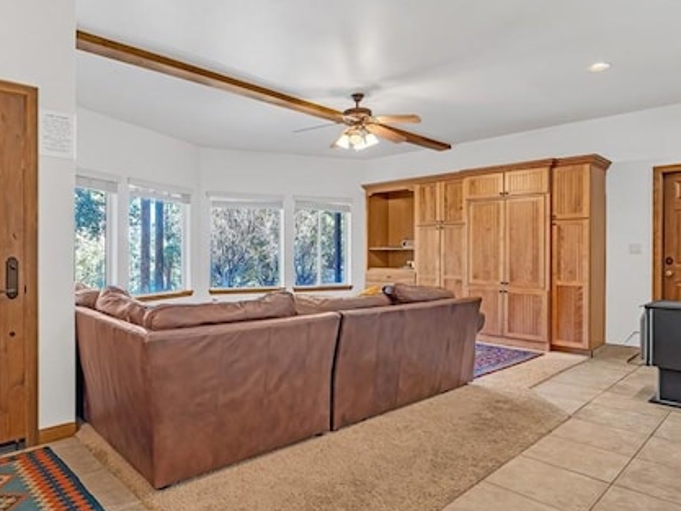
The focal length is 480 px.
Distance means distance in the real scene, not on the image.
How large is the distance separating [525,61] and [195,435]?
3698 mm

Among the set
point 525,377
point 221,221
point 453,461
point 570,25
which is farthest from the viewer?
point 221,221

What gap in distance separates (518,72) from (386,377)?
9.29 ft

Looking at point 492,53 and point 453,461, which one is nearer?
point 453,461

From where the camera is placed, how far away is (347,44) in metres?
3.52

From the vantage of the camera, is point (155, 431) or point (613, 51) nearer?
point (155, 431)

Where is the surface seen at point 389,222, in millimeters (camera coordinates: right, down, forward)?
(753, -540, 8116)

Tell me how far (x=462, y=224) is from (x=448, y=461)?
4151mm

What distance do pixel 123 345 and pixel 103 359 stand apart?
1.07ft

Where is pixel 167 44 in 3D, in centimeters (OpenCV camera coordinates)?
(-126, -152, 333)

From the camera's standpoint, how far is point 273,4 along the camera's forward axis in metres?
2.88

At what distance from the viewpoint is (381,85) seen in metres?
4.44

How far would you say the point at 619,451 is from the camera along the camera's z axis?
2875mm

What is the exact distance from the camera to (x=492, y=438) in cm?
298

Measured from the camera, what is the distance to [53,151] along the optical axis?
2.58 meters

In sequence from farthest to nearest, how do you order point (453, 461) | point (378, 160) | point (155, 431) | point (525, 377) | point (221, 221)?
point (378, 160) → point (221, 221) → point (525, 377) → point (453, 461) → point (155, 431)

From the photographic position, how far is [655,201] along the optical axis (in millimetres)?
5498

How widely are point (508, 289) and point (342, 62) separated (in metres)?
3.44

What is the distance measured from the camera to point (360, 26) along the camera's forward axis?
325 centimetres

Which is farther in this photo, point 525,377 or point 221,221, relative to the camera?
point 221,221

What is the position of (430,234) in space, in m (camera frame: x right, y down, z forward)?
(1.17, -0.29, 6.76)

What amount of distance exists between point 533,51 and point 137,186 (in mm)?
4176

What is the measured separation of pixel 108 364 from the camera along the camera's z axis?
239 cm
